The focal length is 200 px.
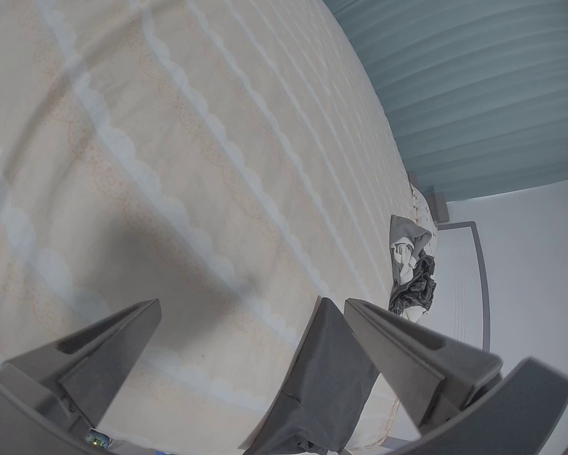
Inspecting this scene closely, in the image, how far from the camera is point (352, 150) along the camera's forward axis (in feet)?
1.326

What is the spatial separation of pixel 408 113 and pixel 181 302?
5.574 feet

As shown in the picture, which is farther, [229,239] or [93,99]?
[229,239]

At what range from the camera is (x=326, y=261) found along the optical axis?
272 millimetres

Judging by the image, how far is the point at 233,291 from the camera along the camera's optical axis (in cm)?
15.4

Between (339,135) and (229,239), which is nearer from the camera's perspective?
(229,239)

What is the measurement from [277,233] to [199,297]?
0.318ft

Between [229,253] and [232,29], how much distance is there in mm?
258

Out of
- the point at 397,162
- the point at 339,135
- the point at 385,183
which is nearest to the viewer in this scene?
the point at 339,135

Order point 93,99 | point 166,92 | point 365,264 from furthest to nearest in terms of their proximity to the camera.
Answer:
point 365,264, point 166,92, point 93,99

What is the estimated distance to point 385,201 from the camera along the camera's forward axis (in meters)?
0.598

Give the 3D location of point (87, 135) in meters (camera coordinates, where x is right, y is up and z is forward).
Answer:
(-0.112, 0.052, 0.074)

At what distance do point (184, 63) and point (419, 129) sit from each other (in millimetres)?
1685

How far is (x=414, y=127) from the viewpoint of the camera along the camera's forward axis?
1269 millimetres

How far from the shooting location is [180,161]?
0.405 feet

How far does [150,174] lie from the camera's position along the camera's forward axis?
10.7cm

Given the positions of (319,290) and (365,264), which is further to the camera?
(365,264)

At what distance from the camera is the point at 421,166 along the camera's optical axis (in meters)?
1.502

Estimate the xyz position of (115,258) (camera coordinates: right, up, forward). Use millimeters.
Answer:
(-93, -20, 89)

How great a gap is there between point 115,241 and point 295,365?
211mm

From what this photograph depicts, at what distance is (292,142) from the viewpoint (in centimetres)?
23.4

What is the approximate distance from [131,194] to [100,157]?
0.097 feet

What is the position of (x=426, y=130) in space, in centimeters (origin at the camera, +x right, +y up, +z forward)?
(108.7, 67.1, 124.5)
